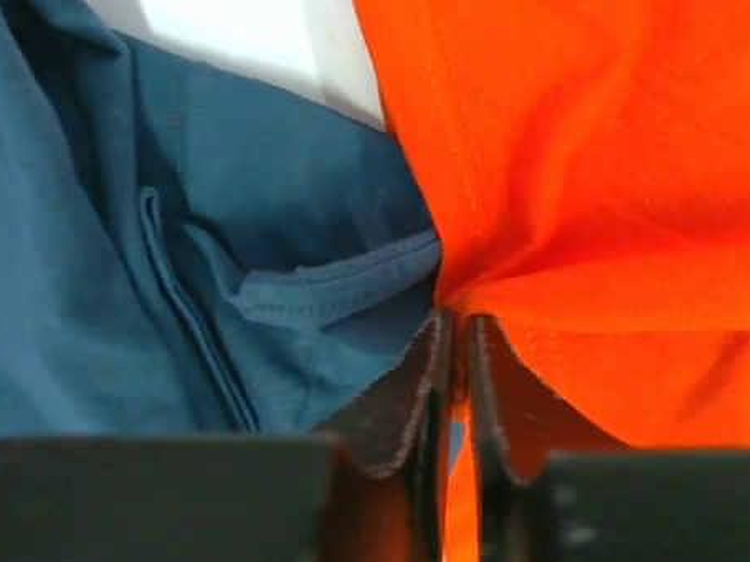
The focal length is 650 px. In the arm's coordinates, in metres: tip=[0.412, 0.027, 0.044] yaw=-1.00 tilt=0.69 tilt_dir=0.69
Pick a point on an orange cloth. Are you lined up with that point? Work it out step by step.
Orange cloth: at (686, 106)
Where the gripper would land if it went straight down: (464, 307)
Error right in the image ≈ 0.052 m
Error up in the image ≈ 0.048 m
Image right, in the arm's axes = (cos(yaw), sin(yaw)) = (cos(-1.00), sin(-1.00)) = (0.540, -0.841)
Image up, in the arm's axes = (-sin(yaw), cos(yaw)) = (0.841, 0.540)
Move = error right · image right + error up · image up = 0.052 · (0.540, -0.841) + 0.048 · (0.841, 0.540) = (0.068, -0.018) m
Target = tip + move = (0.412, 0.027) + (0.068, -0.018) = (0.480, 0.009) m
Length of the move = √(0.068² + (-0.018)²) = 0.070 m
Lined up (within 0.02 m)? 0.070 ≥ 0.02, so no
